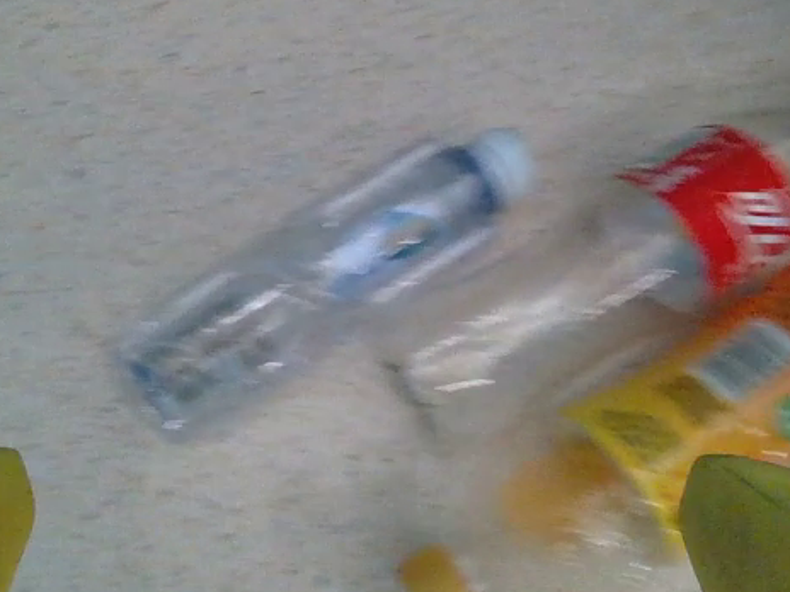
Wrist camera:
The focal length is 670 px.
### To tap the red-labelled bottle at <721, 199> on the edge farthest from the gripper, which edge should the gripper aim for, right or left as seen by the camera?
Right.

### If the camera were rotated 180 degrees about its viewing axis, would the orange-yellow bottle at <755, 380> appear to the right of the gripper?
No.

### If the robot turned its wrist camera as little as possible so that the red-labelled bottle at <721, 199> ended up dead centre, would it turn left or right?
Right.

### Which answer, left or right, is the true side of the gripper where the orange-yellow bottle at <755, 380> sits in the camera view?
Right.

